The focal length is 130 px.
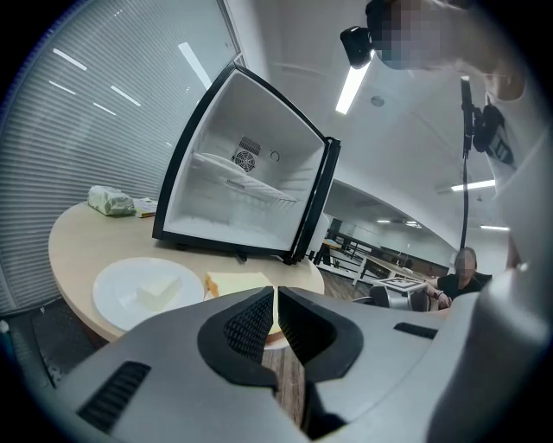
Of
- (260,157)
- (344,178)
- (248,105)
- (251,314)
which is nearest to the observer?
(251,314)

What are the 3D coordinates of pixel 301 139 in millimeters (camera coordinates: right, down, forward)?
(94, -321, 440)

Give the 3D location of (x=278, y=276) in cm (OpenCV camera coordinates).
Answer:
(0.6, 14.2, 34.4)

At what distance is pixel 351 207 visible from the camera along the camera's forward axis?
160.06 inches

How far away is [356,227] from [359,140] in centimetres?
277.5

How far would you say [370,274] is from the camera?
311.1cm

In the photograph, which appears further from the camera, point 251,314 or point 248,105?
point 248,105

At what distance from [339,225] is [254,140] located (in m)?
4.38

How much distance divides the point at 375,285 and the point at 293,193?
16.07 inches

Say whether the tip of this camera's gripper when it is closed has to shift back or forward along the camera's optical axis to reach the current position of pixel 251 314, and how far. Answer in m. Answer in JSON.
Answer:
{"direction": "back", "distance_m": 0.035}

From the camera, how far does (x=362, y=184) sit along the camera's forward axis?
2748mm

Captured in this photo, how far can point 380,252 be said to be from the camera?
10.257 feet

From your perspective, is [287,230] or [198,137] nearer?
[198,137]

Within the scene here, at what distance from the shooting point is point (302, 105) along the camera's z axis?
2.32m

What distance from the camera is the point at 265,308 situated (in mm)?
90

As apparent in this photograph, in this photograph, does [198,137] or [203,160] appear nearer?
[198,137]

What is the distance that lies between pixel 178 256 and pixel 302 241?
36.8cm

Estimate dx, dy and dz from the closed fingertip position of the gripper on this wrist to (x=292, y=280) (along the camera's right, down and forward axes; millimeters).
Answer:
(37, 103, 235)

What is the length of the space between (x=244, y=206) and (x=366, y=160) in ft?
11.14

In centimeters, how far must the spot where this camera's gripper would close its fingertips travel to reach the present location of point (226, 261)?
25.3

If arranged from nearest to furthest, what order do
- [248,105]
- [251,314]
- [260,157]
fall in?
[251,314], [248,105], [260,157]

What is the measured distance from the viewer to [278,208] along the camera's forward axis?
1.772ft

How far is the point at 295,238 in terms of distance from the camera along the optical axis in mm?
458

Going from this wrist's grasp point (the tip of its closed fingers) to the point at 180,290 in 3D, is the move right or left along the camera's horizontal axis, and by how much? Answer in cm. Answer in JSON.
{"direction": "left", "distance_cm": 15.5}

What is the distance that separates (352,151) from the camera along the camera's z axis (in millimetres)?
2601

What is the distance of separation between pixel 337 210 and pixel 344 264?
1791mm

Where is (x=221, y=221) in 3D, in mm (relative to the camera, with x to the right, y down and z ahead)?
(-207, -10, 473)
